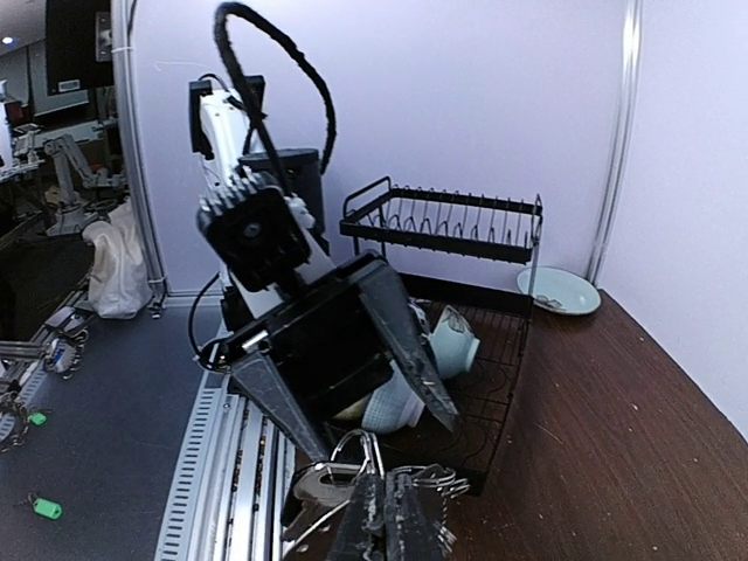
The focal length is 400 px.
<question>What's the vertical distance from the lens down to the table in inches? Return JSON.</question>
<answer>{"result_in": 16.9}</answer>
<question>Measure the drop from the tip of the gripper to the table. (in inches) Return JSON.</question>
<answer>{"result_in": 13.3}</answer>
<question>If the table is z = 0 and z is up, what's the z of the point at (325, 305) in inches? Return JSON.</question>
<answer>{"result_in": 12.7}</answer>
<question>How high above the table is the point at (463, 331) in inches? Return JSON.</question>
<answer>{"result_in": 3.9}</answer>
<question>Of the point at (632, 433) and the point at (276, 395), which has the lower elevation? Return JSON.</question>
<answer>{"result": "point at (632, 433)"}</answer>
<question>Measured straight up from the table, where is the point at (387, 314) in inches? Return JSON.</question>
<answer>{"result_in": 12.9}</answer>
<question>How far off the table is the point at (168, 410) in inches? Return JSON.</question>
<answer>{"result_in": 0.0}</answer>
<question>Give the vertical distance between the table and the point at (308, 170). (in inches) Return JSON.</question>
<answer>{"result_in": 14.4}</answer>
